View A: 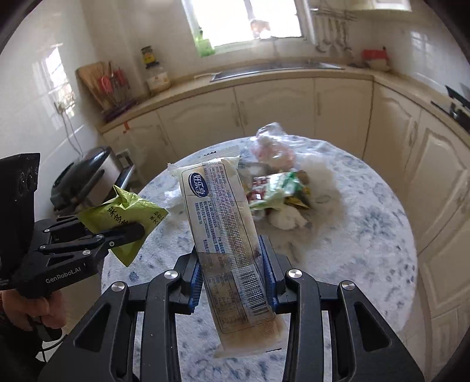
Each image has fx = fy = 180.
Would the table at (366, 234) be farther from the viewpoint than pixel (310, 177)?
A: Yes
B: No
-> B: No
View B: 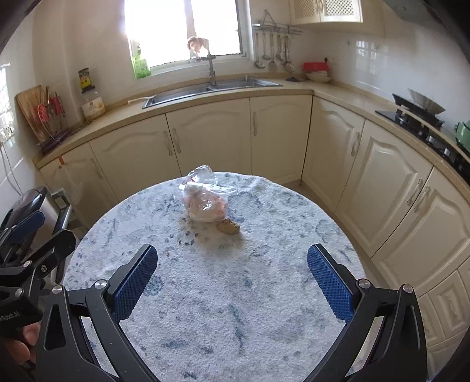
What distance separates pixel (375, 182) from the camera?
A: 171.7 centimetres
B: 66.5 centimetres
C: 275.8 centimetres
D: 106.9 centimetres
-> B: 66.5 centimetres
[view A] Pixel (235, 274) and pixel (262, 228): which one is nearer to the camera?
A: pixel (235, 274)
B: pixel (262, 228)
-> A: pixel (235, 274)
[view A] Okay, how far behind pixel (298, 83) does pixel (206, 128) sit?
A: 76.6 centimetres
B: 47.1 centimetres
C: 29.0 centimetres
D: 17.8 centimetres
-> D: 17.8 centimetres
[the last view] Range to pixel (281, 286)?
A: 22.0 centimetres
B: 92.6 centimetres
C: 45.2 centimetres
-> A: 22.0 centimetres
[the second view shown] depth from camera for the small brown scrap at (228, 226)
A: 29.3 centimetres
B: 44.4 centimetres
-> A: 29.3 centimetres
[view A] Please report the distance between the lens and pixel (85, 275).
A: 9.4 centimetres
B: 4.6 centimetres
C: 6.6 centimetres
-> A: 9.4 centimetres
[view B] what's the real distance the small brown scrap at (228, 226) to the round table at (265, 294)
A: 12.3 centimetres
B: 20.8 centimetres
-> A: 12.3 centimetres
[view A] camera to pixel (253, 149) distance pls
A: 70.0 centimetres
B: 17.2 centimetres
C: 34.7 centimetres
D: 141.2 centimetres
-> C: 34.7 centimetres
